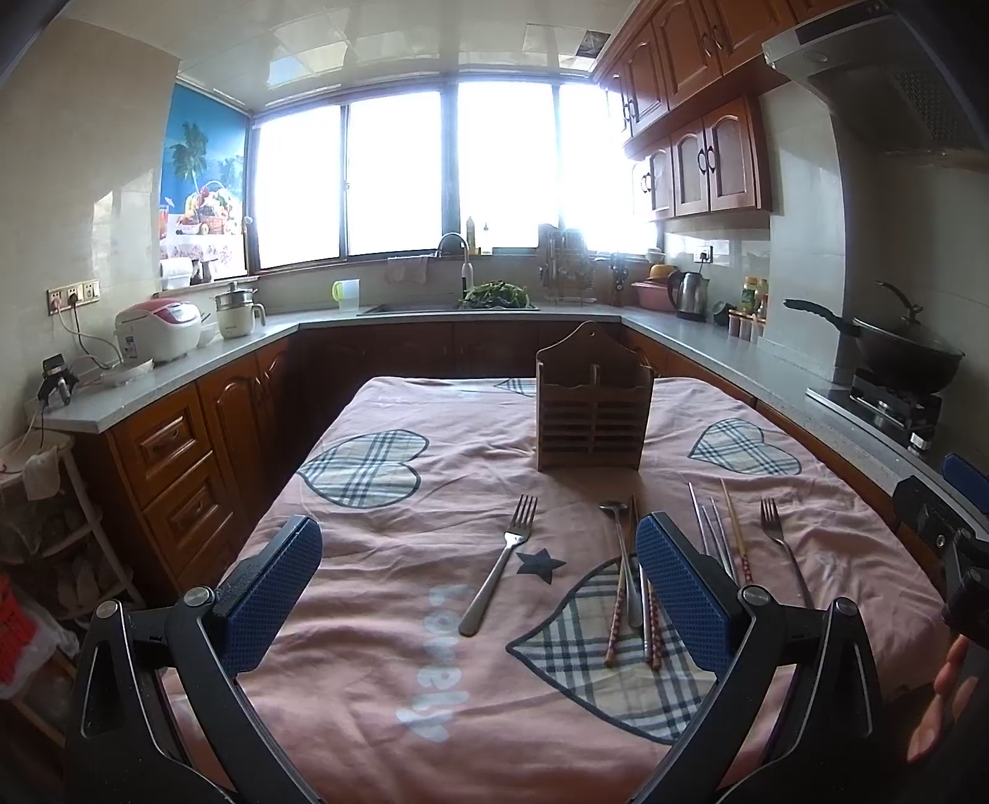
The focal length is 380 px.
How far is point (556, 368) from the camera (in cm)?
49.6
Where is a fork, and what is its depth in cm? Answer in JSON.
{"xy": [517, 534], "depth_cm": 36.4}
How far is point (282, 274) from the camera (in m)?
2.020
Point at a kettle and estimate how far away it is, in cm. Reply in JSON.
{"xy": [685, 286], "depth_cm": 148.5}
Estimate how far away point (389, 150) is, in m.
1.916
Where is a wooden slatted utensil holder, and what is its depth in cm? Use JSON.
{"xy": [592, 386], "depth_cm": 44.3}
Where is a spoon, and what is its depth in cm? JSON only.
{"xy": [633, 604], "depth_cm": 26.7}
